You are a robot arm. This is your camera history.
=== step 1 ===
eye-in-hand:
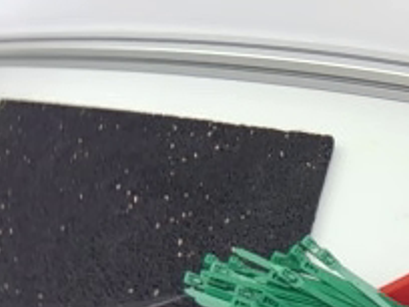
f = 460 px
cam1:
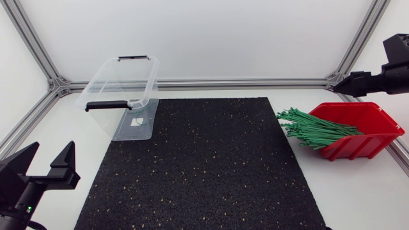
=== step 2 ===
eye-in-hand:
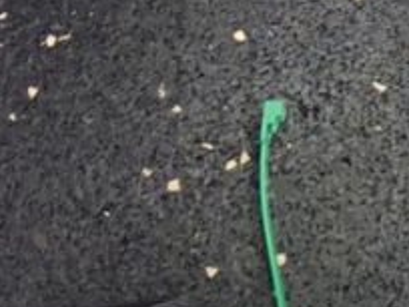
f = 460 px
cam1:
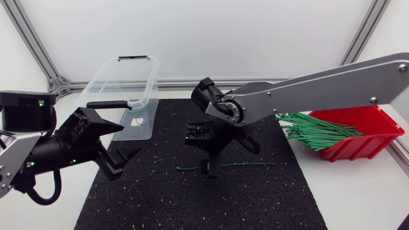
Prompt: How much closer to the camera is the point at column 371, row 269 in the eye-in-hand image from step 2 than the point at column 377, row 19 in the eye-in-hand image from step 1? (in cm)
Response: 32.3cm

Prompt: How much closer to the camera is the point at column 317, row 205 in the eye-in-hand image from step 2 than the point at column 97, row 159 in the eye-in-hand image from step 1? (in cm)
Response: 34.8cm

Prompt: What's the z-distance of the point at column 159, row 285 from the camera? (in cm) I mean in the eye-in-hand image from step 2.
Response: around 14.6cm

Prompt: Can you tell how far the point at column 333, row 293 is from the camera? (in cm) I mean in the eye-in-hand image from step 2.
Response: around 13.8cm

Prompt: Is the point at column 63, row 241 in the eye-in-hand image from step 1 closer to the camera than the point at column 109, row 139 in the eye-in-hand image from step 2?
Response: no

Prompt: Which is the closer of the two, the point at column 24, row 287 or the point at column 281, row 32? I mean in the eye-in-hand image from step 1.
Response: the point at column 24, row 287

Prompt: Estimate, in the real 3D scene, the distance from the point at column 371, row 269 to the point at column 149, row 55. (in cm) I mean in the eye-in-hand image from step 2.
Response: around 11.0cm

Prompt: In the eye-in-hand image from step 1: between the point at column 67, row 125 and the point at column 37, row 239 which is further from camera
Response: the point at column 67, row 125

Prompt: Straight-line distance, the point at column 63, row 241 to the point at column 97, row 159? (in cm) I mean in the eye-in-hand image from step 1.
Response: around 10.2cm

